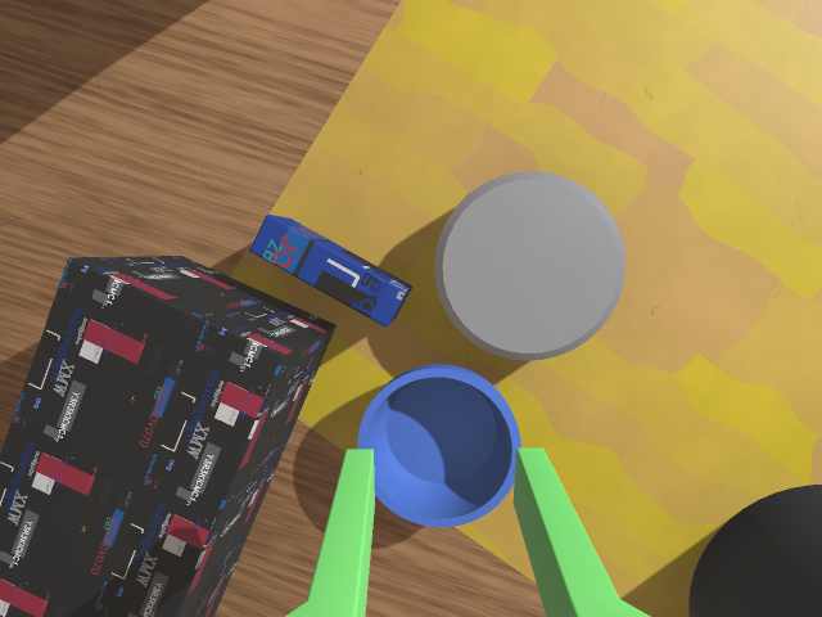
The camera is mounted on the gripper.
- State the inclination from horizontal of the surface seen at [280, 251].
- ~0 deg
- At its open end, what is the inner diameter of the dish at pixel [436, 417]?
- ~7 cm
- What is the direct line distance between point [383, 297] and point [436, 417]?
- ~8 cm
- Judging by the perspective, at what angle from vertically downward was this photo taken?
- ~8 deg
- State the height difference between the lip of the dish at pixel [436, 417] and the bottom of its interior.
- ~3 cm
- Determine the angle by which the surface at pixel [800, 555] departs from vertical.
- ~2 deg
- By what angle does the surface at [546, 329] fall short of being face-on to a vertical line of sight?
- ~0 deg
